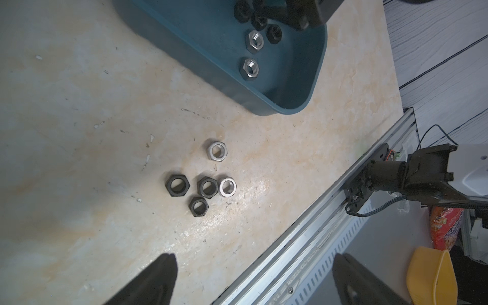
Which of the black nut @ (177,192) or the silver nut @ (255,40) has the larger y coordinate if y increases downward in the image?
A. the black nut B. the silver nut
A
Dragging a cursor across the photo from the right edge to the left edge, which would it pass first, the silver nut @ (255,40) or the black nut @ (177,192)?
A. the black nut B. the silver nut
B
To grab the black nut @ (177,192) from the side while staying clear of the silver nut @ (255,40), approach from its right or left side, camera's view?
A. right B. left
B
